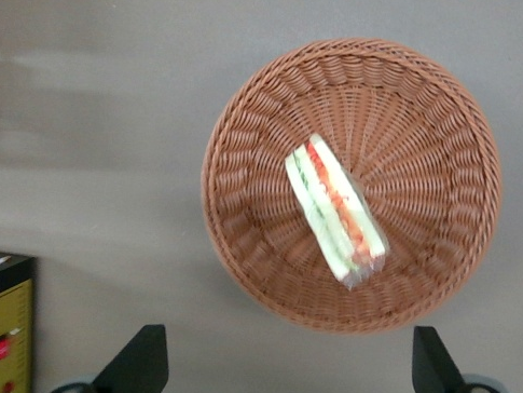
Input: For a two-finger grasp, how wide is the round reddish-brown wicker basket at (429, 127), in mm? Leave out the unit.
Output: 293
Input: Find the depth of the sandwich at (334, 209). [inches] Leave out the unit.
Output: 15
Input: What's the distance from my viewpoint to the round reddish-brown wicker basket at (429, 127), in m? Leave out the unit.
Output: 0.44
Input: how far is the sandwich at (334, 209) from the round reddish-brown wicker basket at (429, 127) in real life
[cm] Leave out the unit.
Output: 15
